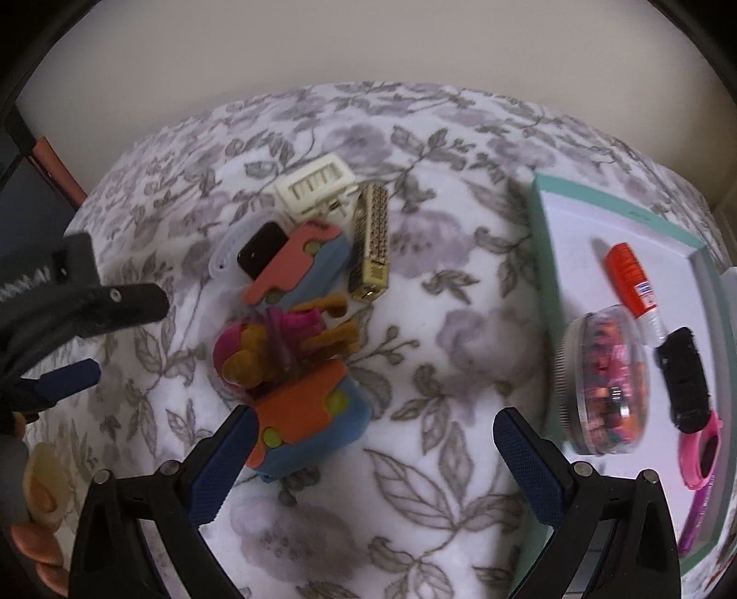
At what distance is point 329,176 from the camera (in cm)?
17.7

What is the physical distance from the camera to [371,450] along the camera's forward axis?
0.135 meters

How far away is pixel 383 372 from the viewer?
14.9cm

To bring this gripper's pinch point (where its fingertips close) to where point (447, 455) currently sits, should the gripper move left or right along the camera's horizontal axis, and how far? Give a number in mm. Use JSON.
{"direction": "right", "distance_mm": 36}

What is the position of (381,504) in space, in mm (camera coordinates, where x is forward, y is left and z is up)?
(123, -4, -91)

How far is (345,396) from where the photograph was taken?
0.127 meters

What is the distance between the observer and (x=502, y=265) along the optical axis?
164 mm

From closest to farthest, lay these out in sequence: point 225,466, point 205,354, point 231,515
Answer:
point 225,466
point 231,515
point 205,354

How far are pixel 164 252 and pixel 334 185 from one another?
17.8 centimetres

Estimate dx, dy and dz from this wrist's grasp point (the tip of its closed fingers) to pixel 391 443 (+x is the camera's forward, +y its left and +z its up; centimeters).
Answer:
(0.6, -0.8, -2.4)

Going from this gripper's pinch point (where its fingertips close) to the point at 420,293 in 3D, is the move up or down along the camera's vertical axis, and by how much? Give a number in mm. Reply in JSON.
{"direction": "up", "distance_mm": 55}

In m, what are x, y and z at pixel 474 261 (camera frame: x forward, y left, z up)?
(0.168, -0.063, 0.040)

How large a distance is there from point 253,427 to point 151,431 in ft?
0.416

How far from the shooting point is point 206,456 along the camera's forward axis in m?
0.070

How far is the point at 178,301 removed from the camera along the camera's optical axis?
7.27 inches

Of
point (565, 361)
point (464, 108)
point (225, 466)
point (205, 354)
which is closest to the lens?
point (225, 466)

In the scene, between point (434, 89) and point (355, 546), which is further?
point (434, 89)

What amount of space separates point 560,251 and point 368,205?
135 mm

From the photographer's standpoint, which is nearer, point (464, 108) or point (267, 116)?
point (464, 108)

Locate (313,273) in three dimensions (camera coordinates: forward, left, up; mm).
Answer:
(155, 34, 29)

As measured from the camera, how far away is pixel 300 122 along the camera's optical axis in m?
0.261

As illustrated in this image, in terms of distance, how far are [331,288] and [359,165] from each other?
122 mm

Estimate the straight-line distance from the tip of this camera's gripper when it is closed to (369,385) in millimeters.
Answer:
19

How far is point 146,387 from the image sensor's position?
0.526 feet

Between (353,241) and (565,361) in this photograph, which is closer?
(565,361)

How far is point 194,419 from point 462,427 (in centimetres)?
16.2

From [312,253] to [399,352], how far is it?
0.077 metres
